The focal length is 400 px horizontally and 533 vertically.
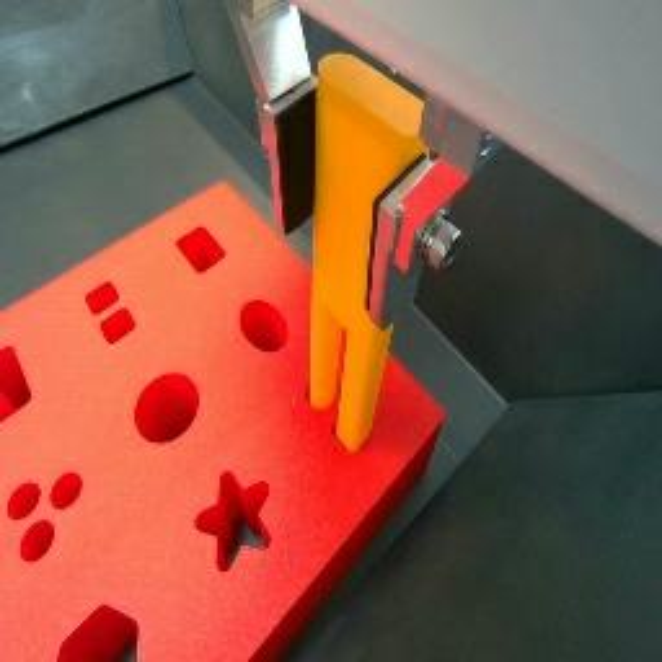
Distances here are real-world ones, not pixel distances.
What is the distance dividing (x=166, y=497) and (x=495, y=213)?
0.24 metres

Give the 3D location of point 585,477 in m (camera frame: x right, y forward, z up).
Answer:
(0.127, 0.193, -0.053)

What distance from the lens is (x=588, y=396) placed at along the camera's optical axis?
24.1 cm

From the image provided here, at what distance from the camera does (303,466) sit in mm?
214

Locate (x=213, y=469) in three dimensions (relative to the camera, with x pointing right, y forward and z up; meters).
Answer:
(-0.058, 0.212, -0.055)

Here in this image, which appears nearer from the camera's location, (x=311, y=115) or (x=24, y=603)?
(x=311, y=115)

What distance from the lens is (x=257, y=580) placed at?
18.6cm

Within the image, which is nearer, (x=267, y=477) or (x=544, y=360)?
(x=267, y=477)

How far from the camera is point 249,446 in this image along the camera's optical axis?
0.717 ft

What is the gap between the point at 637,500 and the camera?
16.7 cm

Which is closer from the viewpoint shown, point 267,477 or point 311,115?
point 311,115

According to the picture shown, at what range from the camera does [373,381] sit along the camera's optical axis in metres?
0.19

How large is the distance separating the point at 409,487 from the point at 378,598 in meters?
0.06

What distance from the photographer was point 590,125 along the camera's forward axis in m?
0.06

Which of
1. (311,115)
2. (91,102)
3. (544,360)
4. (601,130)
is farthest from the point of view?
(91,102)

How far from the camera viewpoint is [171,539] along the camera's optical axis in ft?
0.64

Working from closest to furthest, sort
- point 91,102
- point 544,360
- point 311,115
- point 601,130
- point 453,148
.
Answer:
point 601,130, point 453,148, point 311,115, point 544,360, point 91,102

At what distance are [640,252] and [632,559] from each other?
13.0 cm

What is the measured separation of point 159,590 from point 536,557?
168 millimetres

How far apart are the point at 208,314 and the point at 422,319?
0.17 m

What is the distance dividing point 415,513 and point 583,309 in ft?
0.46

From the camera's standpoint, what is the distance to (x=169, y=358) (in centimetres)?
24.6

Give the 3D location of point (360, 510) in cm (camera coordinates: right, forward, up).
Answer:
(1.9, 20.2, -6.8)
